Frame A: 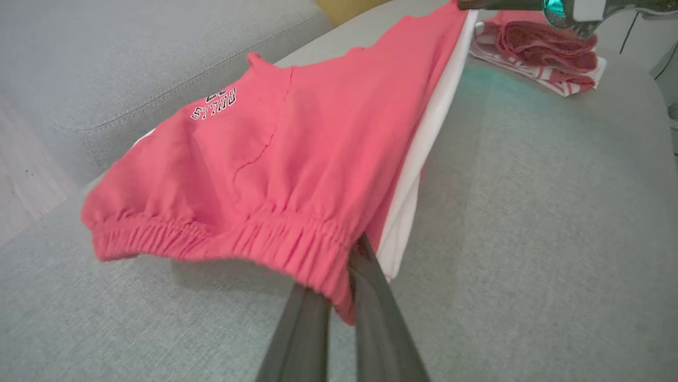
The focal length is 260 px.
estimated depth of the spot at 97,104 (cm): 33.1
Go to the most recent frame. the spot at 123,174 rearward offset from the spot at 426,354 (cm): 2.2
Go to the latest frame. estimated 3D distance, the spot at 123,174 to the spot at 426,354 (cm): 20.7
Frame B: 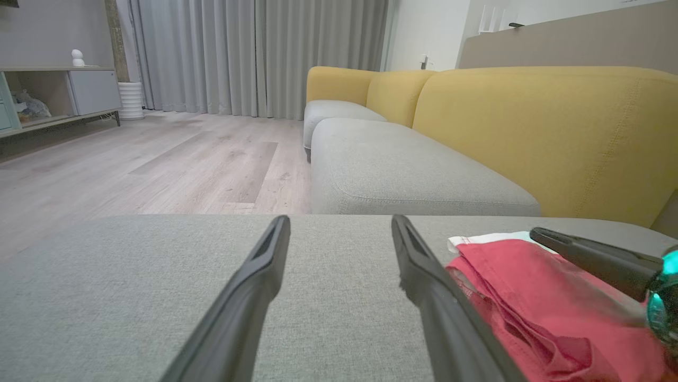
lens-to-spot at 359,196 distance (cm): 57.2
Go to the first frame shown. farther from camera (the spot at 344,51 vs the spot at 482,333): spot at 344,51
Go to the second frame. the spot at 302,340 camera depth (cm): 19.0
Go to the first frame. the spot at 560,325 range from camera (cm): 15.2
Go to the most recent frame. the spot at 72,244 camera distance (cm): 28.6
